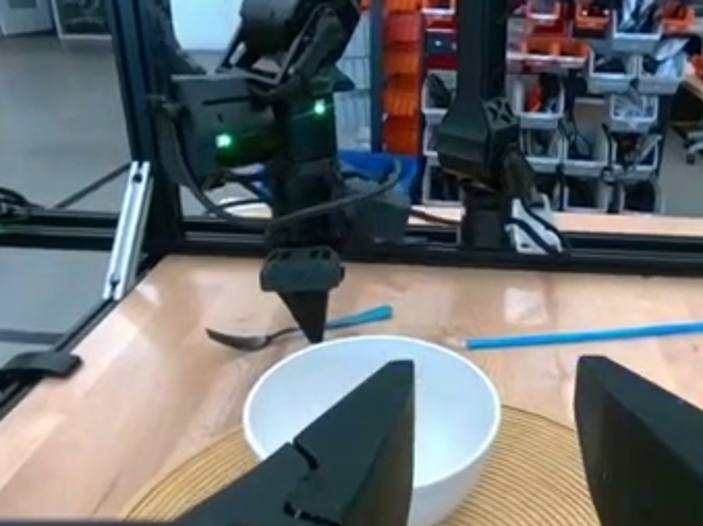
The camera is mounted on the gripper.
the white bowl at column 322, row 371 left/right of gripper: left
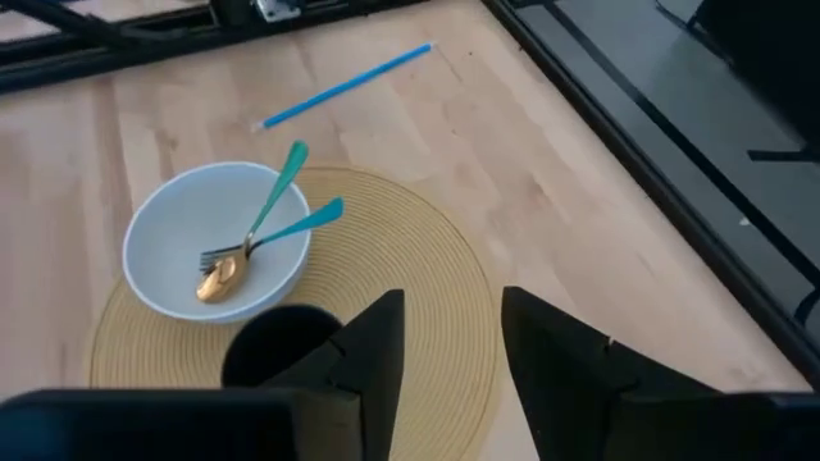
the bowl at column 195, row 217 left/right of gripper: left
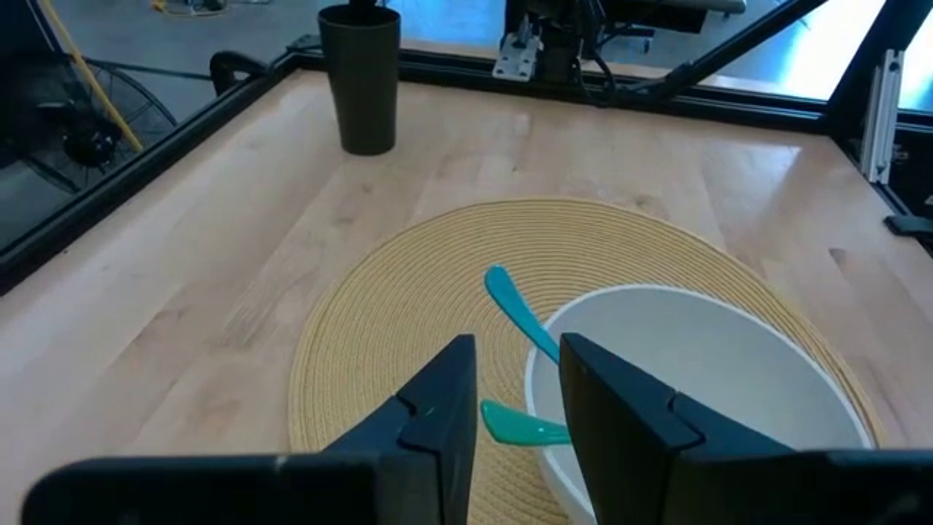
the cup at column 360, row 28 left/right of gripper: left
